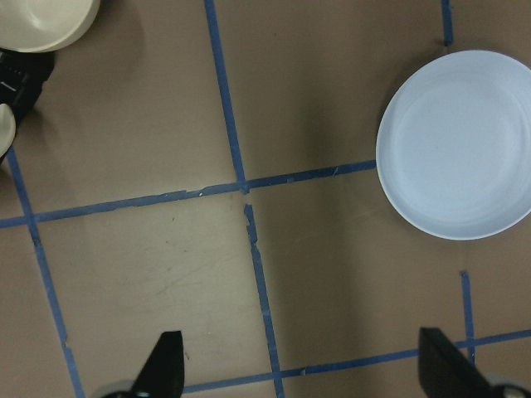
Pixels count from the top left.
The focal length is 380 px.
The TCP, moving up or down in the tool frame to center on the plate @ 454,143, needs to go 9.1 cm up.
The depth of the plate @ 454,143 is 42.8 cm.
Horizontally, the plate @ 454,143 is offset from the gripper to the right.
